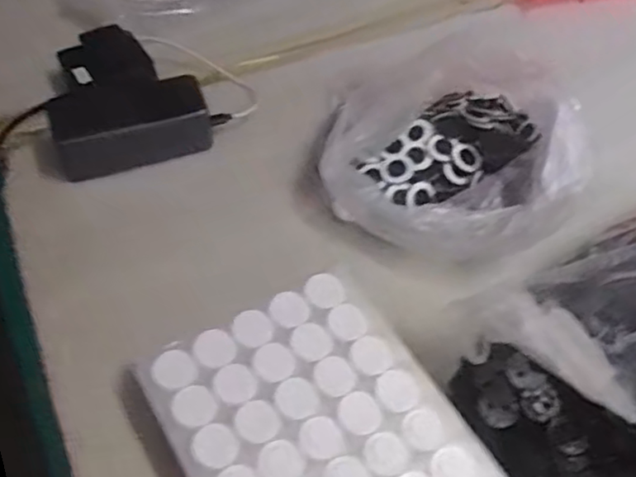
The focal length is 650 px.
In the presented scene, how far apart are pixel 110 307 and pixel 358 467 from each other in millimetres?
249

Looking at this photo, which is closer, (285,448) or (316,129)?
(285,448)

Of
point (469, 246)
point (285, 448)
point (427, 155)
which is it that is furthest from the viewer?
point (427, 155)

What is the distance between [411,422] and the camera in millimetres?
406

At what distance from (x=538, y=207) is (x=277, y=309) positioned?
20.7cm

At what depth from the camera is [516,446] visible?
0.423 metres

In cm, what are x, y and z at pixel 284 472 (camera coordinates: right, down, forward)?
(-2.0, 14.0, 38.7)

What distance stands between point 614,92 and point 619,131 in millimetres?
48

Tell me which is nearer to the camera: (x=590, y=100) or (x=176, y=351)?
(x=176, y=351)

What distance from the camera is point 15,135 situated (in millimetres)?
564

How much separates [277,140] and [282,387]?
0.240 m

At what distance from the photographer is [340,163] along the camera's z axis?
52.6 centimetres

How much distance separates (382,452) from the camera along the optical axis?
395 mm

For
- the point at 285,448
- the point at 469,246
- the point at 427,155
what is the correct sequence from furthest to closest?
the point at 427,155
the point at 469,246
the point at 285,448

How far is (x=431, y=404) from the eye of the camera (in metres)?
0.416

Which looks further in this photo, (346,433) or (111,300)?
(111,300)

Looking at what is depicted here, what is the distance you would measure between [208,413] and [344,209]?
0.675 feet

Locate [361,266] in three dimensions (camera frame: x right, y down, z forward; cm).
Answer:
(3.5, 2.2, 52.0)

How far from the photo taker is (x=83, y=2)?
669mm

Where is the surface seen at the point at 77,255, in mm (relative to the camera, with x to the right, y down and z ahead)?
(-201, 14, 542)

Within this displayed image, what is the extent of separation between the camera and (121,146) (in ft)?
1.801

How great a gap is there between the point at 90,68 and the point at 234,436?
14.35 inches

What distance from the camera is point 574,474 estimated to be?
417 mm
